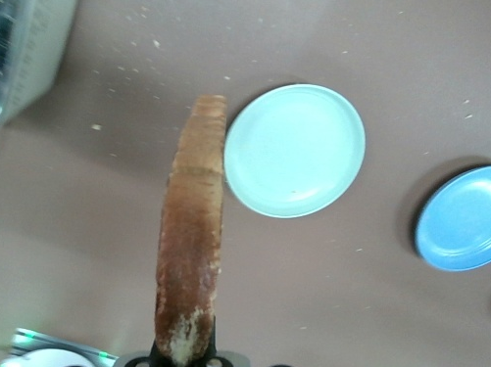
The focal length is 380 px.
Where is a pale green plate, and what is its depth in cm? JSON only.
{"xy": [293, 151], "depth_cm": 54.7}
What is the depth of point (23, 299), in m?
0.630
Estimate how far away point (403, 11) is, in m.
0.477
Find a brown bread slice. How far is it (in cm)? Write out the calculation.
Pixel: (190, 246)
Opposite edges: (159, 243), (219, 249)
Size in pixels = sqrt((219 - 159)^2 + (249 - 243)^2) = 60 px
Physical size ≈ 1.8 cm
Distance = focal length * physical size / size in pixels = 380 * 1.8 / 60 = 11.4 cm
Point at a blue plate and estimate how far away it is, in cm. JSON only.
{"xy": [468, 218], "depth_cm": 62.8}
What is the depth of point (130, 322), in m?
0.674
